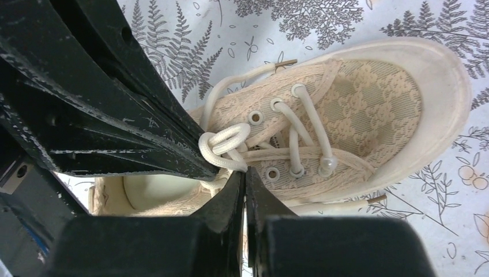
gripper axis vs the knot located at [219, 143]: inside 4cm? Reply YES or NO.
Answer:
YES
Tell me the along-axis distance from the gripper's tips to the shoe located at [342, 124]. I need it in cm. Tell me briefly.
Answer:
About 3.0cm.
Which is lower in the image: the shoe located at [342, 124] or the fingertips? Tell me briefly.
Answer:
The fingertips are lower in the image.
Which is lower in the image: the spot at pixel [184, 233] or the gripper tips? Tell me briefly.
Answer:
The spot at pixel [184, 233] is lower in the image.
